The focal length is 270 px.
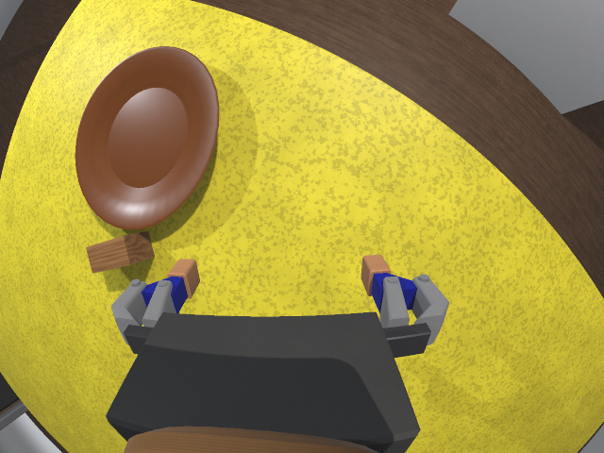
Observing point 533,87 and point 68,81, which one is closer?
point 68,81

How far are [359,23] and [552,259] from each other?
4.361 ft

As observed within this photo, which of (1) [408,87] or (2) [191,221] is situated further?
(1) [408,87]

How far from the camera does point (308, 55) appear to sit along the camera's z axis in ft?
0.72

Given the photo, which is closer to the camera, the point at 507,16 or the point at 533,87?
the point at 507,16

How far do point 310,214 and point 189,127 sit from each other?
141mm

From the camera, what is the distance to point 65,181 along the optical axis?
25.5 cm

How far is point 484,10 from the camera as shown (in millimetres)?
806

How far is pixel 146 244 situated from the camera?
24.1cm

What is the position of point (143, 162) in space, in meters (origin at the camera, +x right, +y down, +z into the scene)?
(-0.160, -0.065, 0.239)

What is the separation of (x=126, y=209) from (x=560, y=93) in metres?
1.84

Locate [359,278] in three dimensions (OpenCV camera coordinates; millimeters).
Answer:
(51, 47, 236)

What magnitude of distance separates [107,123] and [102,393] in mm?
388

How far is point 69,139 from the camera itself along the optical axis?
0.25 metres

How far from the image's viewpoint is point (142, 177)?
24.0cm

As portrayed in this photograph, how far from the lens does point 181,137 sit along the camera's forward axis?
233mm

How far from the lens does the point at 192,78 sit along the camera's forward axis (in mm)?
216
